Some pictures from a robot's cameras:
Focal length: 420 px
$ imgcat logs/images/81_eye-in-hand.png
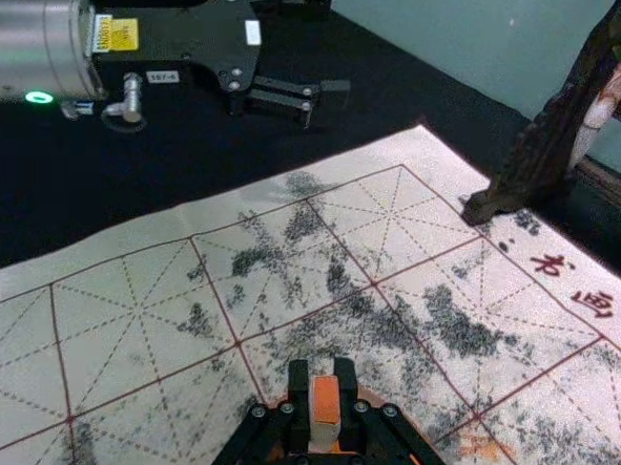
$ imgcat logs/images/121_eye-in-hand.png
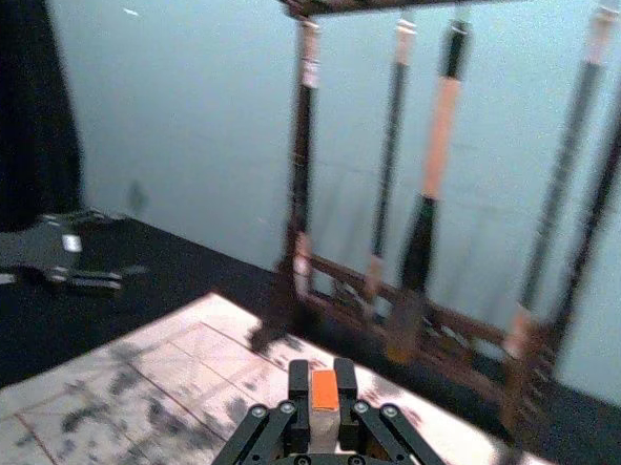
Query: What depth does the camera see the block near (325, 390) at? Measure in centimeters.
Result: 13.8
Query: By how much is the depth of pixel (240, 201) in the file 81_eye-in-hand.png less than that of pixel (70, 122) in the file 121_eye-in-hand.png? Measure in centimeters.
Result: 50.7
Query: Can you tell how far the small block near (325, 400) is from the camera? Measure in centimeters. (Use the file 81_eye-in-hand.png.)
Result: 13.8
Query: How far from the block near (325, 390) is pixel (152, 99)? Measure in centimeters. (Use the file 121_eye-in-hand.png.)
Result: 67.8
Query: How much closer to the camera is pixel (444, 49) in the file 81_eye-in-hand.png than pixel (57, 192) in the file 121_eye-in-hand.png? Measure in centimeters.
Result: 36.9
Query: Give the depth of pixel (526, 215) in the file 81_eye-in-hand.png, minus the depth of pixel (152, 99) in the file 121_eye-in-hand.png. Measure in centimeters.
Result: -36.8
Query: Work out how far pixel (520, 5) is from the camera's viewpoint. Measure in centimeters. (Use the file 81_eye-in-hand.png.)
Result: 39.3
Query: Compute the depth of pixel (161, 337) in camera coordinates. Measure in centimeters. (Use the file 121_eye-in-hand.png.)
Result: 45.2
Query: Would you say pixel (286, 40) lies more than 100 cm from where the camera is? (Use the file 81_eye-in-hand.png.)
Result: No.
